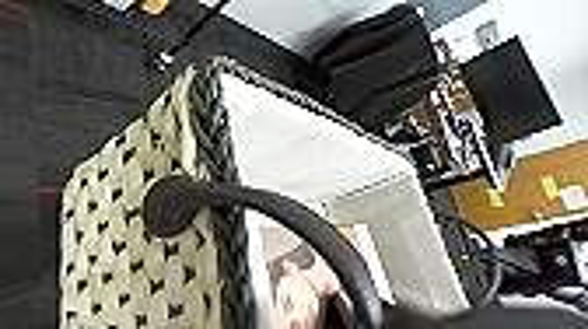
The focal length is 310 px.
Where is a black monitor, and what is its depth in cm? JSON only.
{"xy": [502, 82], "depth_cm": 185.2}
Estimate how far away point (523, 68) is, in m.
1.776
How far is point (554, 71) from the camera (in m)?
3.419
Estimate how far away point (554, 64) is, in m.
3.225
